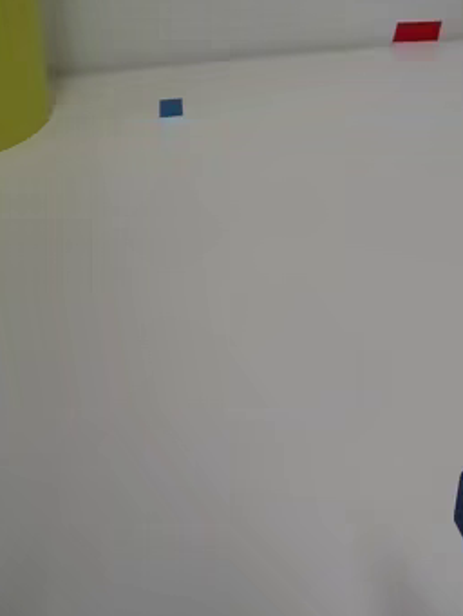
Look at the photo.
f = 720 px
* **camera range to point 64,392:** 32.2 cm
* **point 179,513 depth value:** 26.3 cm
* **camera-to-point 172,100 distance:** 58.1 cm
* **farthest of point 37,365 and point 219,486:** Point 37,365
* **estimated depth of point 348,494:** 26.5 cm
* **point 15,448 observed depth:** 29.5 cm
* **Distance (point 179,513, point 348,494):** 6.2 cm
